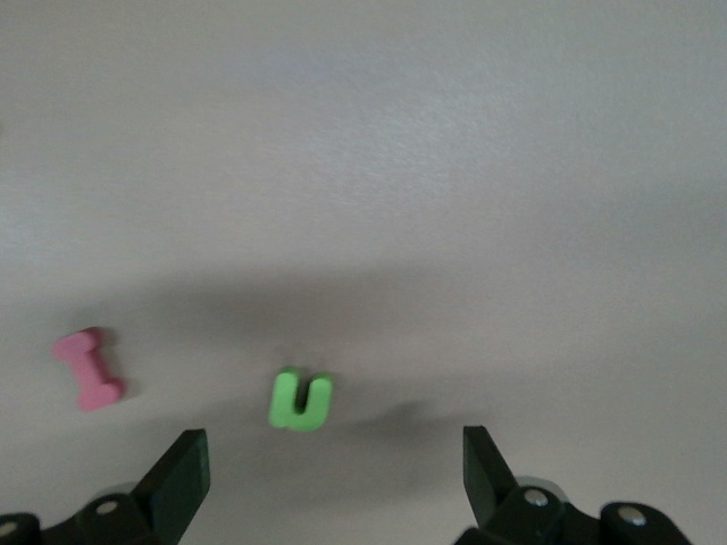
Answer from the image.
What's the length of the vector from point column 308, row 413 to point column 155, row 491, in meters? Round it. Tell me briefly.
They're about 0.06 metres apart.
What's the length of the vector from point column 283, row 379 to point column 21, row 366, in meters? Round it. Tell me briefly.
They're about 0.10 metres apart.
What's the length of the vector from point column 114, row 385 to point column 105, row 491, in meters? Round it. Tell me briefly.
They're about 0.04 metres apart.
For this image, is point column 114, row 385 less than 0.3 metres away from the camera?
Yes.
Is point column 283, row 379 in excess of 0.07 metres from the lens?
Yes.
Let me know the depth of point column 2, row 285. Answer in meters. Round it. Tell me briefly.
I'd say 0.16 metres.
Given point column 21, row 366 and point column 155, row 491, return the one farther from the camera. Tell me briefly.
Point column 21, row 366 is more distant.
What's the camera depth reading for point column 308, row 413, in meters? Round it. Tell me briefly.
0.16 metres, roughly.
